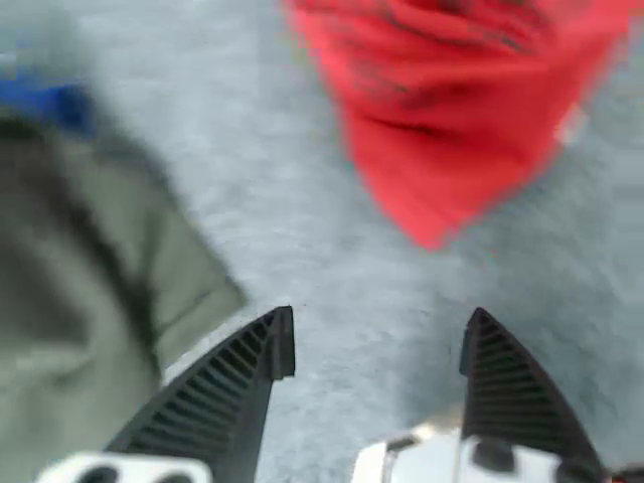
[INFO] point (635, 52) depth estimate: 8.1 inches
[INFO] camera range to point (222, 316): 9.7 inches
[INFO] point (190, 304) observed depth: 9.7 inches
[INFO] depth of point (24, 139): 7.9 inches
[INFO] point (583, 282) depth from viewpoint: 8.6 inches
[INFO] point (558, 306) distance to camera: 8.7 inches
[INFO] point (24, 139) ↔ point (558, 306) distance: 10.2 inches
